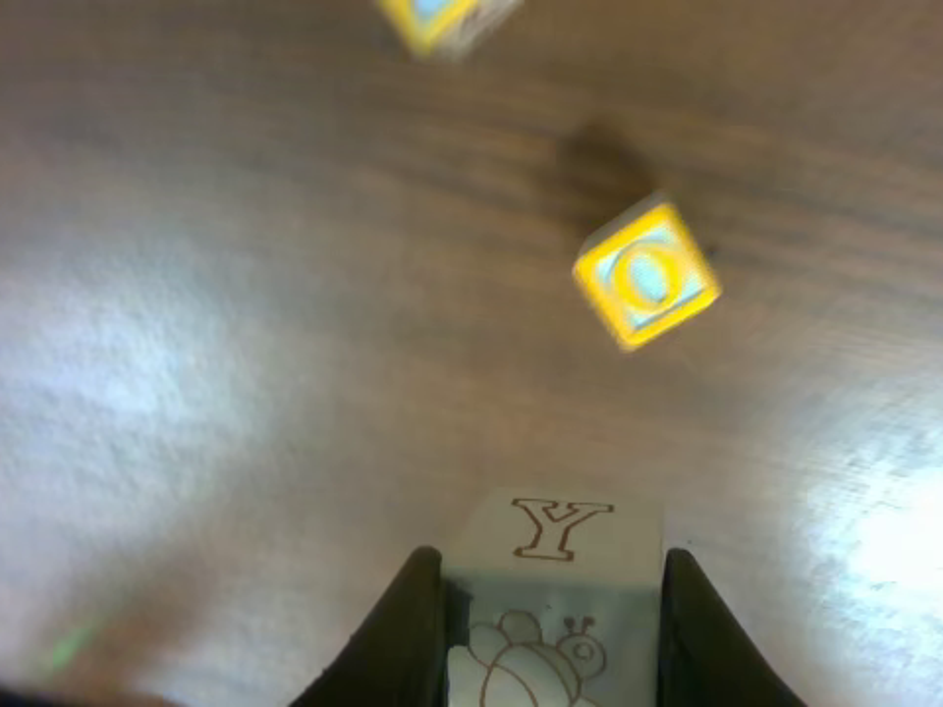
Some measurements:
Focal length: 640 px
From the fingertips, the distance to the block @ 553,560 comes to 12 mm.
